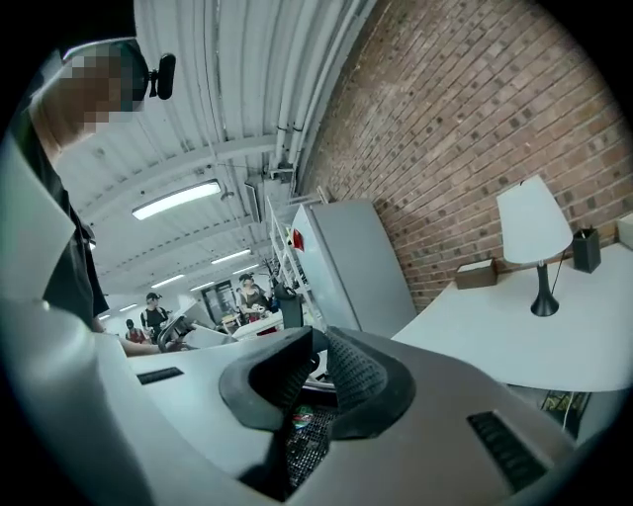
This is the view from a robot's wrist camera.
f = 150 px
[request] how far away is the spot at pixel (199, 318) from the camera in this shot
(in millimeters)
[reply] 184 mm
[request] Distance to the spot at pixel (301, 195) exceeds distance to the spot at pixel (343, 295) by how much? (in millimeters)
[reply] 1567 mm
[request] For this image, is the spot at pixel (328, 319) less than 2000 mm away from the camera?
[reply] yes
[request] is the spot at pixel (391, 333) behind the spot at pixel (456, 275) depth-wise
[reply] yes
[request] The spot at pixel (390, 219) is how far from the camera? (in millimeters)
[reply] 1024 mm
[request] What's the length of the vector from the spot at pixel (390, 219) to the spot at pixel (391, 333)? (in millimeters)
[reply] 783 mm
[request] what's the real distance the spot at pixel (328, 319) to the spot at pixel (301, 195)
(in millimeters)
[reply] 1999 mm
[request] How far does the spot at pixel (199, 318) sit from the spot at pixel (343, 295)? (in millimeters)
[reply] 697 mm
